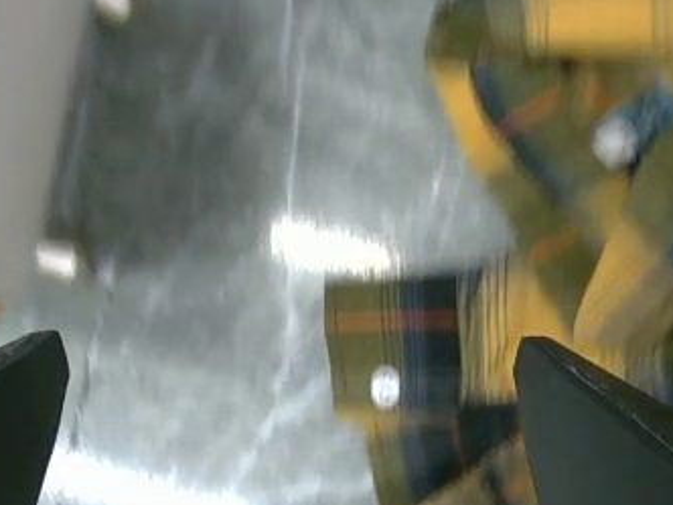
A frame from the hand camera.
1. Please report the distance between the lens and point (x=284, y=412). Measure in centimetres.
34.6
2. Calculate the distance from point (x=122, y=479) to point (x=599, y=268). Measure in centimetres.
22.8
3. What's the difference between how far point (x=69, y=471) is and how far point (x=584, y=278) is from the camera, in centimetres?
6.5
4. How far away from the viewer does point (x=122, y=479) sit, in centimetres?
36.1
5. Compare the depth of point (x=311, y=61) and point (x=82, y=15). Which is farther?
point (x=311, y=61)
6. what depth is point (x=599, y=268) at
Measure in centimetres.
28.6
7. If you measured straight from point (x=82, y=15) to point (x=69, y=471) with a ruler, what would you get, in centimetres?
20.6
